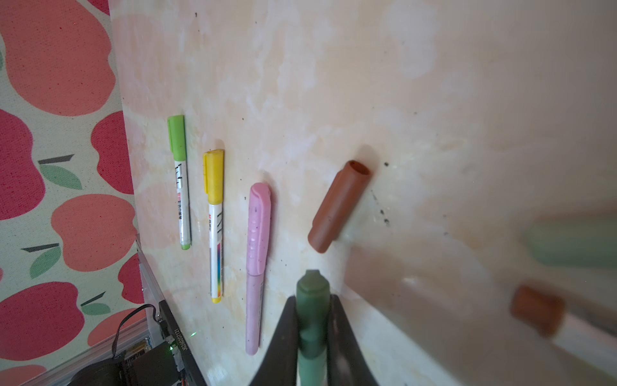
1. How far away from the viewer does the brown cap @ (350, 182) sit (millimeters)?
83 mm from the camera.
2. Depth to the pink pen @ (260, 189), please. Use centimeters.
Depth: 12.7 cm.
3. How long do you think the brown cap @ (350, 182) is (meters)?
0.042 m.
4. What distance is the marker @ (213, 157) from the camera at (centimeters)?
Its depth is about 16.2 cm.
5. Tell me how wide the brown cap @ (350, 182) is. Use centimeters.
roughly 1.3 cm
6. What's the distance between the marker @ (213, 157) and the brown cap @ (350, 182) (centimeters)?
That's roughly 12.0 cm.
